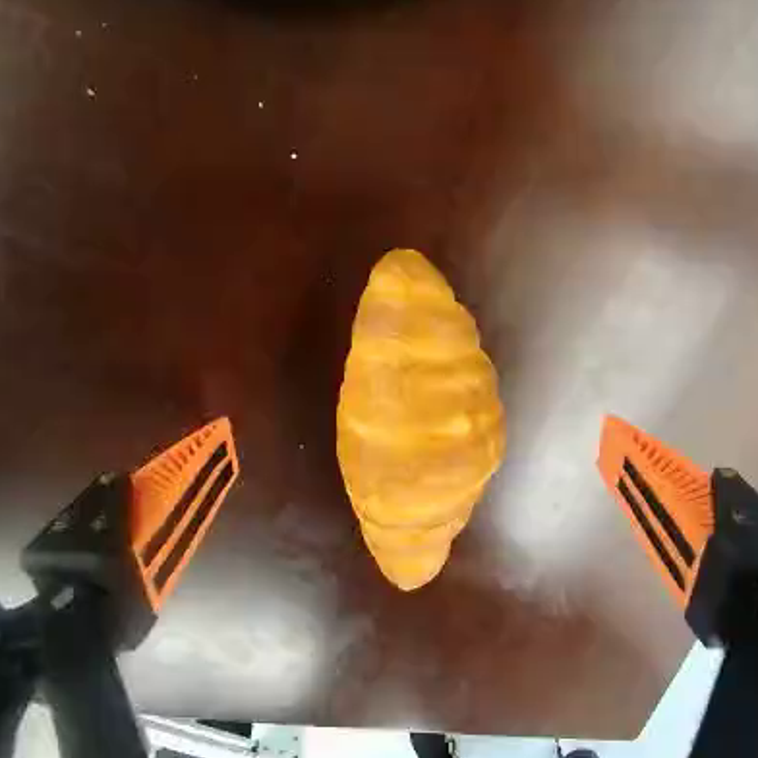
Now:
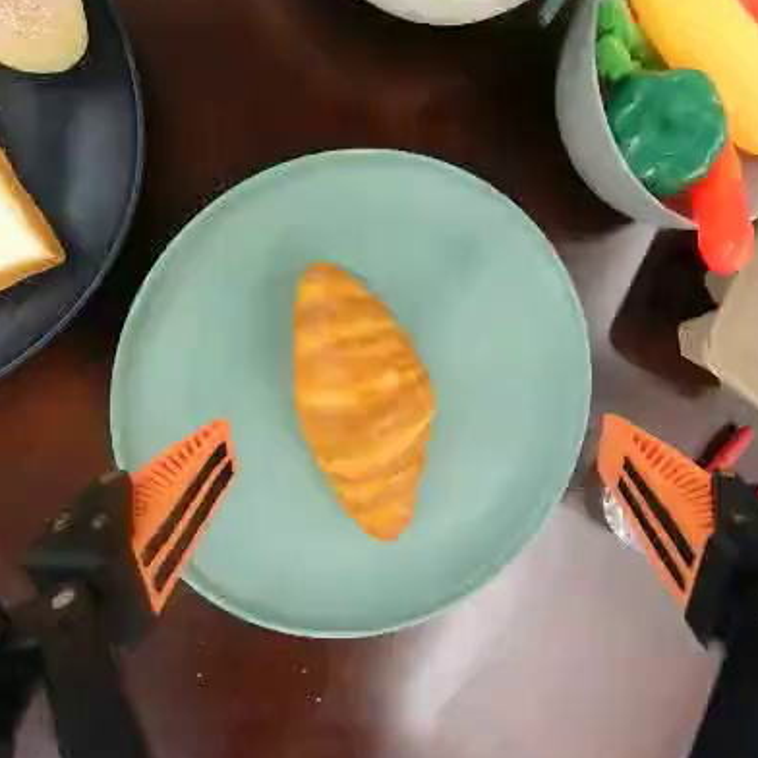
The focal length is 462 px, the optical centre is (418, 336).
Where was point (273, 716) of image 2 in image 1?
[228, 181]
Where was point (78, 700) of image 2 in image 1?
on the gripper
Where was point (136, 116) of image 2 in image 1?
out of view
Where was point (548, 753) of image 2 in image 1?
[669, 298]
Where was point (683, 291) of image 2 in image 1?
out of view
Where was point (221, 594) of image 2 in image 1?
out of view
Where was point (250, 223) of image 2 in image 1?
out of view
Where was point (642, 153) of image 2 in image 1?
out of view
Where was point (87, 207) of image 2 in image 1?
out of view
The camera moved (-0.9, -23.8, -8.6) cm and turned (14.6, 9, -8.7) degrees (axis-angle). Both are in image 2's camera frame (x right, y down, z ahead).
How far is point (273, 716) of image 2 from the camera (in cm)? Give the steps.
In image 1: (228, 181)
Lens distortion: small
Without the rotation = (228, 181) rotated by (-14.6, -9, 8.7) degrees = (169, 265)
Shift in y = 265 - 716 = -451 px
Pixels from centre = 265 - 336 = -71 px
Depth = (focal length × move down - pixels from centre × move ahead) / shift = (462 × (-23.8) - (-71) × (-8.6)) / (-451) = (-10995.6 - 610.6) / (-451) = -11606.2 / (-451) = 25.7 cm
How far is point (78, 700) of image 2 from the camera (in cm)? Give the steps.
In image 1: it moves with the camera, so can't triangulate
Estimated depth ≈ 8.5 cm
